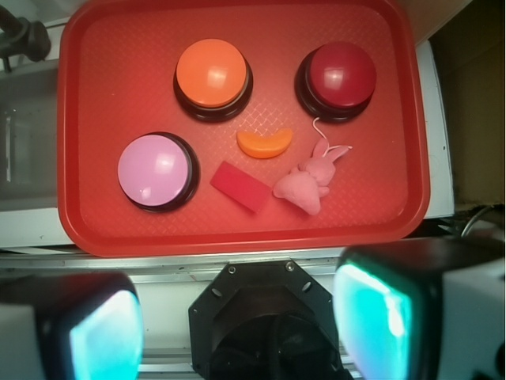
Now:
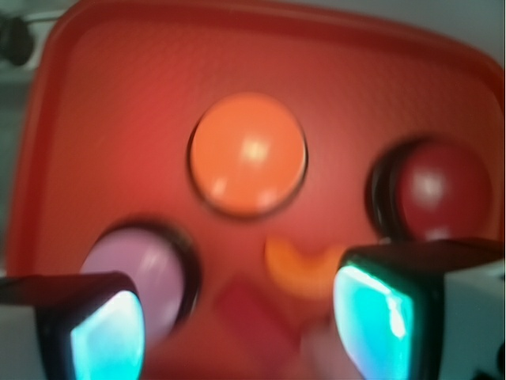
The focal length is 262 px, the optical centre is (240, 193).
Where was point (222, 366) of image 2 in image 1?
[225, 229]
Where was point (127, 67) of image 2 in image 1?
[122, 44]
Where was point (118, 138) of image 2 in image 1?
[125, 91]
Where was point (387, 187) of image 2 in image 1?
[304, 80]
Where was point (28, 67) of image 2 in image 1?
[49, 58]
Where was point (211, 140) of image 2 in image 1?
[187, 70]
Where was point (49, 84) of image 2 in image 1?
[70, 64]
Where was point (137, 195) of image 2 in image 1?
[145, 125]
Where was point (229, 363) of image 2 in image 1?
[229, 226]
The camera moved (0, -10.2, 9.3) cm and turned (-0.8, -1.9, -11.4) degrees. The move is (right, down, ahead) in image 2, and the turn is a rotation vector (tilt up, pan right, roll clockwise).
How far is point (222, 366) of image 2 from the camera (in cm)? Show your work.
In image 1: (225, 229)
Lens distortion: too large to triangulate
Depth by eye ~ 19.6 cm
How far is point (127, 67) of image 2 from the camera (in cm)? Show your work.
In image 1: (122, 44)
Lens distortion: too large to triangulate
Depth by eye ~ 20.7 cm
